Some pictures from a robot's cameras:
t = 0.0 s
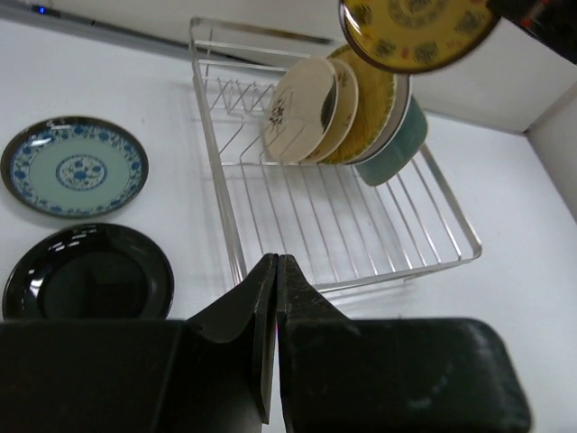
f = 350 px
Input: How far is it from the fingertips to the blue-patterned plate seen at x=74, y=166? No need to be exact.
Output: It's 0.38 m.
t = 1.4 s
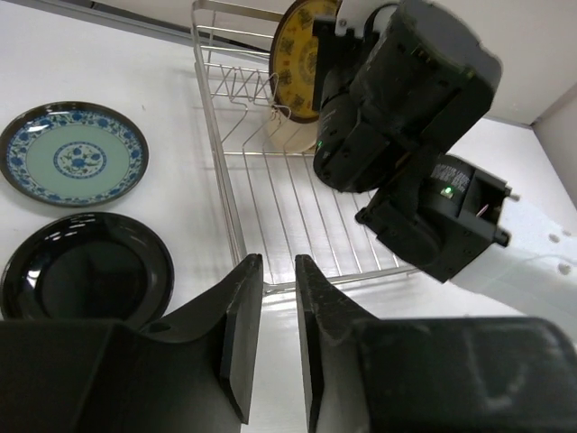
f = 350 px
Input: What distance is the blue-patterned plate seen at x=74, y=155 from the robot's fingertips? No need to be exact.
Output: 0.37 m.
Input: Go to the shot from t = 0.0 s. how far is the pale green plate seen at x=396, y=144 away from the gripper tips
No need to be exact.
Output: 0.38 m.
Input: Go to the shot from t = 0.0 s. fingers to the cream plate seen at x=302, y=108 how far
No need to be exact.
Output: Close to 0.39 m.
